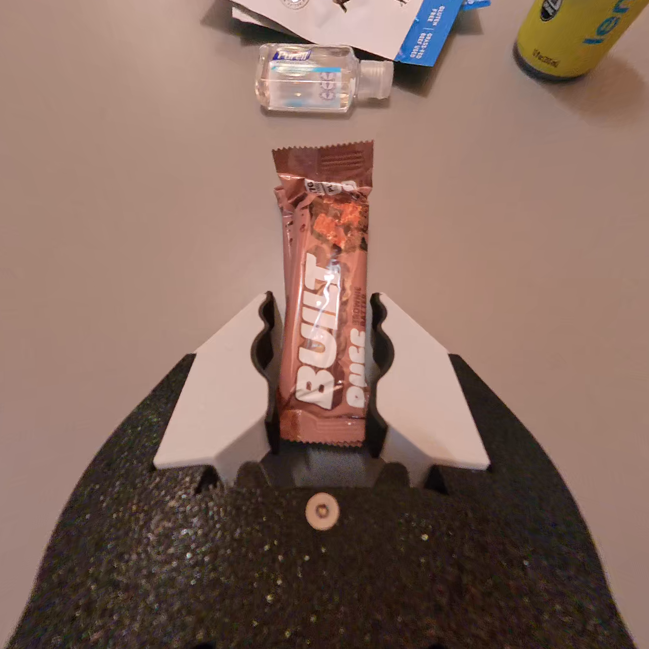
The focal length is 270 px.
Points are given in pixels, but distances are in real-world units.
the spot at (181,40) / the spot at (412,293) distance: 24.6 centimeters.
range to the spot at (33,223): 16.2 centimeters.
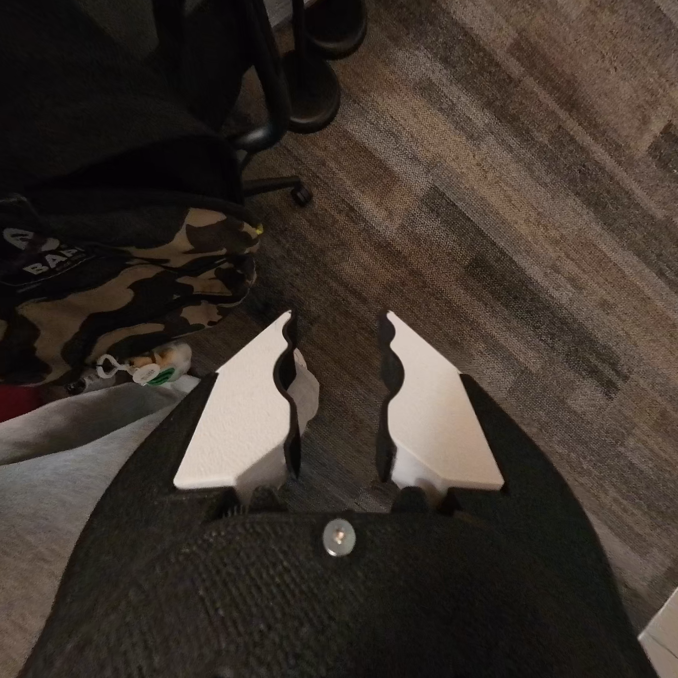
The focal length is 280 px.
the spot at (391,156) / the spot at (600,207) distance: 77.6 centimeters.
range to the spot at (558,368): 102.6 centimeters.
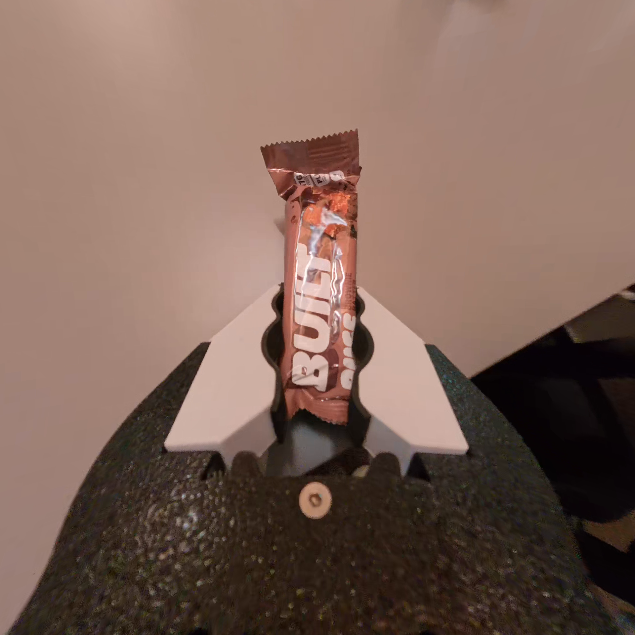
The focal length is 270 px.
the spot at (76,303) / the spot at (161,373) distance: 5.7 centimeters.
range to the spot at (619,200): 20.5 centimeters.
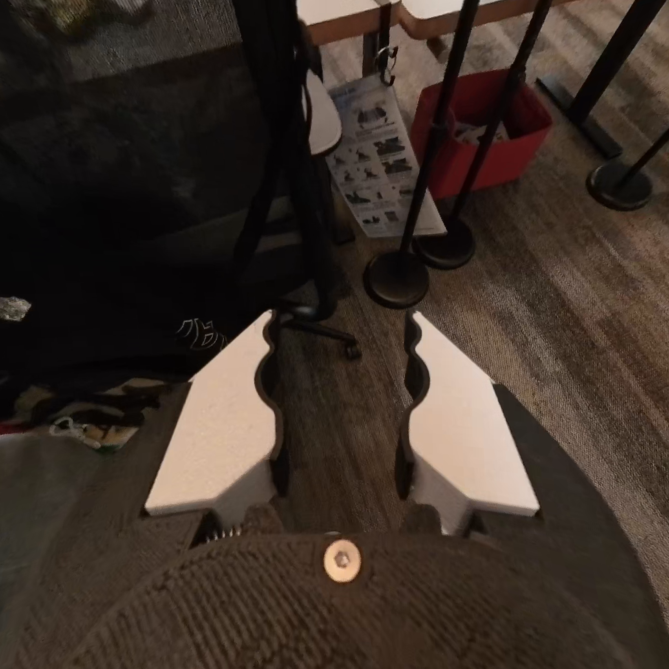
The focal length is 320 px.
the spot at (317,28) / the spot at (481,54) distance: 163.9 centimeters.
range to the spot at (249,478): 6.6 centimeters.
